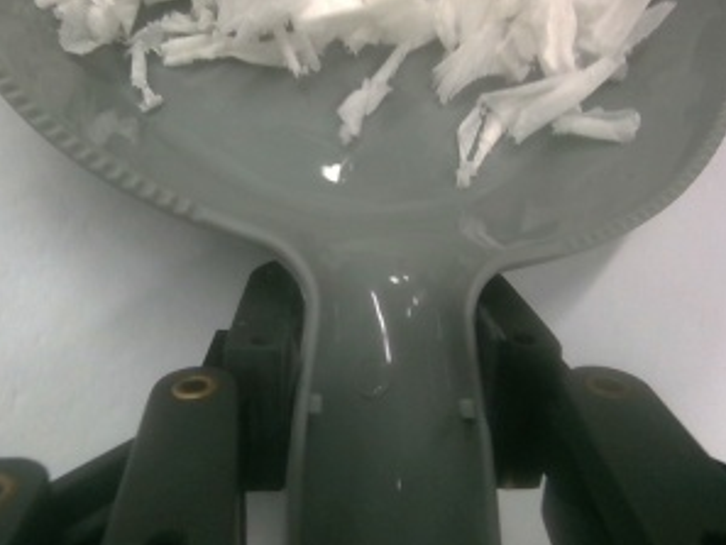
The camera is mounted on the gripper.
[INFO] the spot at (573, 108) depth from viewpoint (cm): 12.8
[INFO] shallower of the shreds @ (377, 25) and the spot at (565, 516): spot at (565, 516)
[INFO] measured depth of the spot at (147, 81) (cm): 10.1
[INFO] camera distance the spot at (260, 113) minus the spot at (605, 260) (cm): -3.9
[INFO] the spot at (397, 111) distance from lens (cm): 12.1
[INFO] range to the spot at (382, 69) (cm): 12.2
